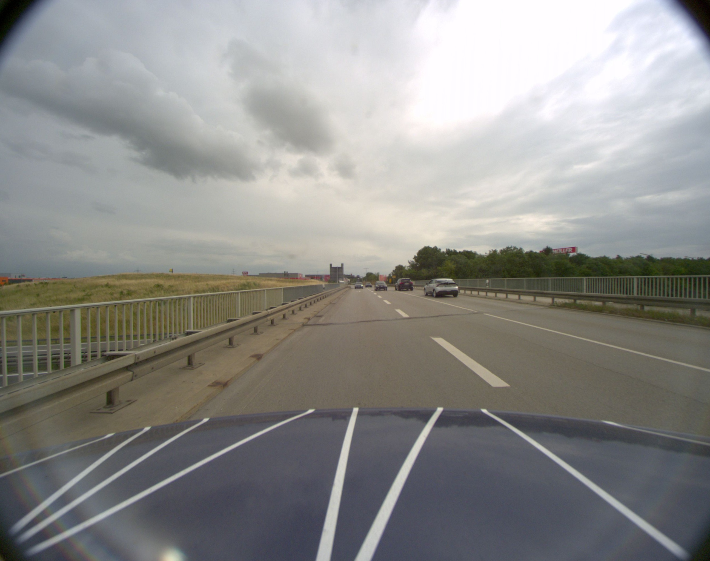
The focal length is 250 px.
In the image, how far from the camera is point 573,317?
9.50m

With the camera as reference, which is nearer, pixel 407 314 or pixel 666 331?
pixel 666 331

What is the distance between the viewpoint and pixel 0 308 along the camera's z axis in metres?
47.0

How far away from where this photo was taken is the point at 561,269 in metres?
71.8

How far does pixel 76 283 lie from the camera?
65867 millimetres

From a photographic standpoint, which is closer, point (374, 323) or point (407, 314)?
point (374, 323)

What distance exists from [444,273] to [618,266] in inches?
2504

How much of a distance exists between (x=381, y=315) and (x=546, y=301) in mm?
9862

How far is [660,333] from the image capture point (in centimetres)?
672

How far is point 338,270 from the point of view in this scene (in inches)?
2620

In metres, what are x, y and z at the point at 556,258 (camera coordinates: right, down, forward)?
(58.40, -7.31, 72.83)

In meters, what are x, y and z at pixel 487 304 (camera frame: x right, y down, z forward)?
(7.42, 1.20, 14.14)

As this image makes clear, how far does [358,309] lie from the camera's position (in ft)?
46.1

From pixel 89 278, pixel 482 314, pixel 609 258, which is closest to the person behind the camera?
pixel 482 314

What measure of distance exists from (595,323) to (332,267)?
200 feet

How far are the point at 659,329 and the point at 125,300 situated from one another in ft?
244

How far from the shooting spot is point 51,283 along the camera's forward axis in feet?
207

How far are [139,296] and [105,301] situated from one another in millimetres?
5417

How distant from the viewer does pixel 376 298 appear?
2121 centimetres

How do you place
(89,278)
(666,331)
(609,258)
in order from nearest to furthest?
(666,331) → (89,278) → (609,258)

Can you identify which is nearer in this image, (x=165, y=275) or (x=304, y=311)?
(x=304, y=311)

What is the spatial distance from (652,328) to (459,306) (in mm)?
6918

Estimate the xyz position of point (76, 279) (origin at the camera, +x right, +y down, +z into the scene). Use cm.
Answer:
(-7643, -100, 6811)
